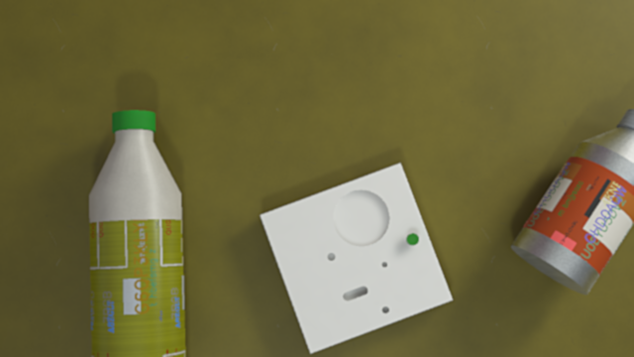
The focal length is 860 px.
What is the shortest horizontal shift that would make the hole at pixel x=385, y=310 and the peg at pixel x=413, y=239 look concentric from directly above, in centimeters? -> 5.3 centimeters
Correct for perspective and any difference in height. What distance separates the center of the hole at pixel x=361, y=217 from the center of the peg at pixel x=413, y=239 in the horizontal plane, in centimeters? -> 3.9 centimeters
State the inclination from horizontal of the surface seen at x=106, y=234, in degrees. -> 27°
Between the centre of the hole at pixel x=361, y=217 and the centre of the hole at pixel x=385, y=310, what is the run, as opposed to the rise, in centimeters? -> 6.7 centimeters
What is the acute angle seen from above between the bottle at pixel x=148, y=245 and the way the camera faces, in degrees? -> 2°
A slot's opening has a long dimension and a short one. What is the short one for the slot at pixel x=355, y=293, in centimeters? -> 0.6 centimeters
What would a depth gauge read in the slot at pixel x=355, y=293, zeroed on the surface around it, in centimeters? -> 0.7 centimeters
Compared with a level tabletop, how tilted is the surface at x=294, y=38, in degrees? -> 0°
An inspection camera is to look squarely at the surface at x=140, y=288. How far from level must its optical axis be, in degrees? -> 75°
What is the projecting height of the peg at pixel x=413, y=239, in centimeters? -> 0.7 centimeters
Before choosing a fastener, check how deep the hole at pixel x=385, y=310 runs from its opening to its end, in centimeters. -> 0.5 centimeters
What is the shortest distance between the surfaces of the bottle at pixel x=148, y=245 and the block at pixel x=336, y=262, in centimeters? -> 5.5 centimeters
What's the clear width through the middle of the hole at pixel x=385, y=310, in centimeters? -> 0.5 centimeters
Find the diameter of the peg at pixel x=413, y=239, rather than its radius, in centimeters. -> 0.9 centimeters
